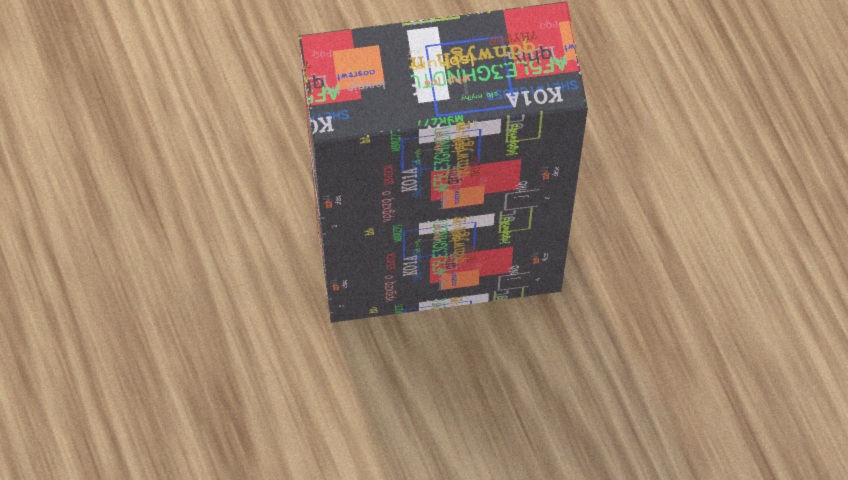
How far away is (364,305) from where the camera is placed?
0.936 metres

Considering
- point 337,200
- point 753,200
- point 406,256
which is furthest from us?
point 753,200

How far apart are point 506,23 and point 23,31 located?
0.889ft

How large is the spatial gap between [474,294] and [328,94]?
0.540 ft

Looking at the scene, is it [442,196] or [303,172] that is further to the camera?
[303,172]

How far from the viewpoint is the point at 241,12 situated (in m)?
1.004

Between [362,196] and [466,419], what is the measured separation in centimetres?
13.1

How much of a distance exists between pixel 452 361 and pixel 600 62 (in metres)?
0.147

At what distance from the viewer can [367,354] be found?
944mm

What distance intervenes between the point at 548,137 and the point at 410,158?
4.8 cm

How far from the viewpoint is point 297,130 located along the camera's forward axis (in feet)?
3.224

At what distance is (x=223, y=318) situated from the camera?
950 millimetres

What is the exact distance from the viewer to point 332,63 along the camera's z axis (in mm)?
808

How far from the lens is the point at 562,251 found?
3.002 feet

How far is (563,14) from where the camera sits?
0.816m

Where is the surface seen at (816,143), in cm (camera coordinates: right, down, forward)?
(16.1, -4.0, 98.1)

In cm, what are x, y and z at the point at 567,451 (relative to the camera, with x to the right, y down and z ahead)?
(5.6, 8.2, 92.8)

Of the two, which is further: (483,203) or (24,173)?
(24,173)

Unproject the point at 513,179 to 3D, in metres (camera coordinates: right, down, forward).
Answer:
(0.032, -0.021, 0.847)

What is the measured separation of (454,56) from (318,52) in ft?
0.152

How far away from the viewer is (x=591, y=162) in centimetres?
97.7

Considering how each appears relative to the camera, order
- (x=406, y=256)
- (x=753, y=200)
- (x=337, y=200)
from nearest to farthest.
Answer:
(x=337, y=200) → (x=406, y=256) → (x=753, y=200)
